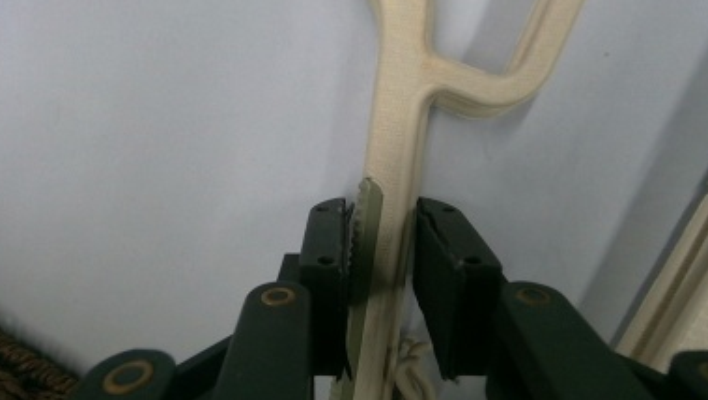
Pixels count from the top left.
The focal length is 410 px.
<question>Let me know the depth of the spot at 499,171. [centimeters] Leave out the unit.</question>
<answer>10.2</answer>
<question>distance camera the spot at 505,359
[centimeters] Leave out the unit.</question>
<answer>6.3</answer>
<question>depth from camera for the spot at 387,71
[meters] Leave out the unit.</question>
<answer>0.090</answer>
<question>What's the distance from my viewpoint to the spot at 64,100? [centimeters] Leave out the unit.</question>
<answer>11.5</answer>
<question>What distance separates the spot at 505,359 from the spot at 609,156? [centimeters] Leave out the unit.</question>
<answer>6.2</answer>
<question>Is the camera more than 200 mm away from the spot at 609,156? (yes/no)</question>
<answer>no</answer>
